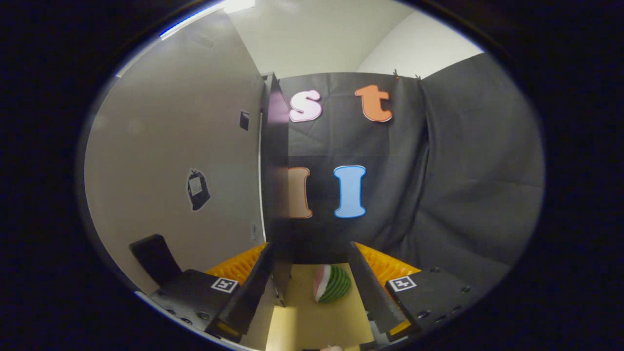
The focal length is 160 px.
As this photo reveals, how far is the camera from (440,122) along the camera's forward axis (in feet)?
1.83

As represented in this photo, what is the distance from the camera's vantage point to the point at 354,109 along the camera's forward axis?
28.79 inches

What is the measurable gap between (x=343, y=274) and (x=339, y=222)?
323 millimetres

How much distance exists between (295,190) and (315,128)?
381 mm

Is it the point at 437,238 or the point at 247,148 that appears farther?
the point at 437,238

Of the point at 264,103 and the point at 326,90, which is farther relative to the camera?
the point at 326,90

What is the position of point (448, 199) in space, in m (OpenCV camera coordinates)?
(0.598, 0.089, 0.534)

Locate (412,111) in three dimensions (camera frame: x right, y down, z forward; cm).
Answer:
(50.4, -42.2, 65.3)

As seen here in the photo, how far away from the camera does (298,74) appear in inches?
30.28

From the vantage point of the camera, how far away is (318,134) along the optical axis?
30.60 inches

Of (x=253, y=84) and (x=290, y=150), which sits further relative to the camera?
(x=290, y=150)

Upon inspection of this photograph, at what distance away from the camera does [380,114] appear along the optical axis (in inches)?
27.76

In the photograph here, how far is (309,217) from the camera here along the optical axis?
0.84m

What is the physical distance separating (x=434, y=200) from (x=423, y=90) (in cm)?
71.1

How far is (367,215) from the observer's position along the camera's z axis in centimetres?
79.2

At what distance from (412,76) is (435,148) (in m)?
0.57

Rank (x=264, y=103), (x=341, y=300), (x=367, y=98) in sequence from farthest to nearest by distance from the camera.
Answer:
(x=367, y=98) > (x=341, y=300) > (x=264, y=103)

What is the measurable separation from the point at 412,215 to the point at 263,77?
946mm

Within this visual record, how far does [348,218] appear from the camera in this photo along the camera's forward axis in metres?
0.81

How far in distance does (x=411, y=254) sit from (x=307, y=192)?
744 mm

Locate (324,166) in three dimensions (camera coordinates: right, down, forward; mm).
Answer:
(41, -88, 794)

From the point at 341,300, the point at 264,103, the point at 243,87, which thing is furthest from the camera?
the point at 341,300

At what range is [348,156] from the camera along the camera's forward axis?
0.77 meters
